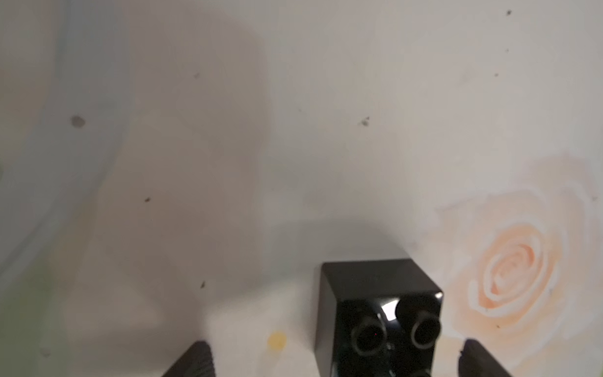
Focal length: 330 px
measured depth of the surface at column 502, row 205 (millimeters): 115
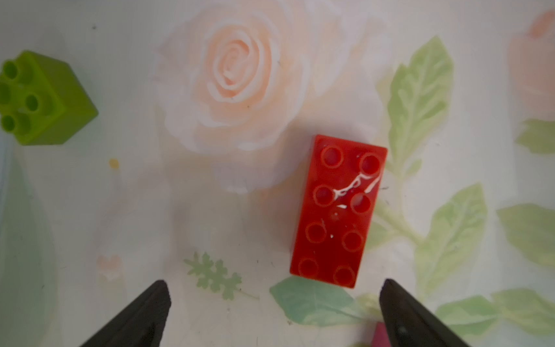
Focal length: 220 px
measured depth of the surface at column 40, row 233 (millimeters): 142
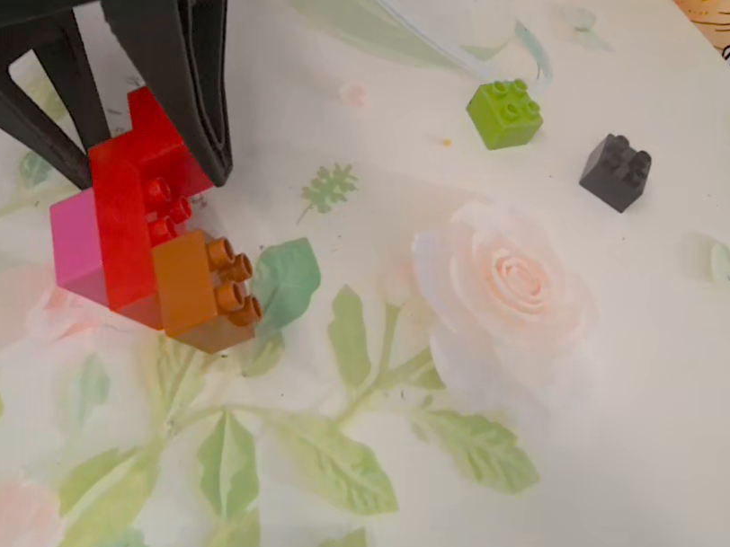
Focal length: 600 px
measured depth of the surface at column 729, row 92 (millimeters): 474
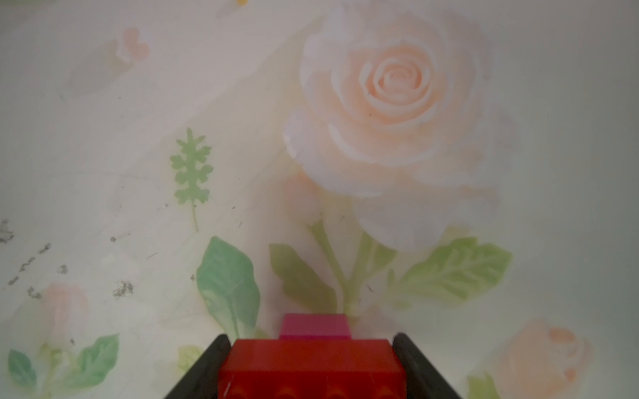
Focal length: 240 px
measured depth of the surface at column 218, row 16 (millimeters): 122
